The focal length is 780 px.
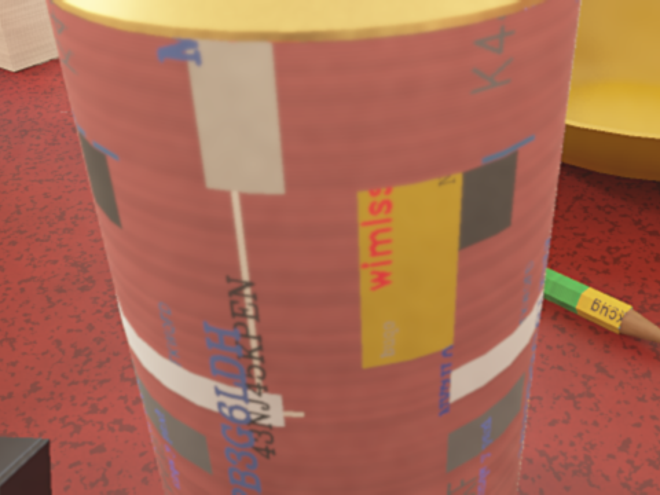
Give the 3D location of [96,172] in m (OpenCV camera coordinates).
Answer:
(-0.028, -0.009, 0.095)

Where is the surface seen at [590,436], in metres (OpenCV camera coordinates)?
(0.062, 0.045, 0.183)

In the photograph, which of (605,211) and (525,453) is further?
(605,211)

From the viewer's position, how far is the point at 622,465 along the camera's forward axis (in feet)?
0.577

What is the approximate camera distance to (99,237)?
26.8cm

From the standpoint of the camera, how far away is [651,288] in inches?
9.08

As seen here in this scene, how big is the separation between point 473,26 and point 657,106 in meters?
0.287

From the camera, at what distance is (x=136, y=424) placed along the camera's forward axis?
0.194 metres

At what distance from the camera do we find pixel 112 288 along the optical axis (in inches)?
9.57

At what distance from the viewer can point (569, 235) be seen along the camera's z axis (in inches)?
10.09

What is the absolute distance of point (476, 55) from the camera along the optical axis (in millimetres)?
77

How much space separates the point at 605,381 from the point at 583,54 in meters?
0.215

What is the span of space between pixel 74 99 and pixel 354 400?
0.049m

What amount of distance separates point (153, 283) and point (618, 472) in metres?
0.125

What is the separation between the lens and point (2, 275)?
0.825 feet
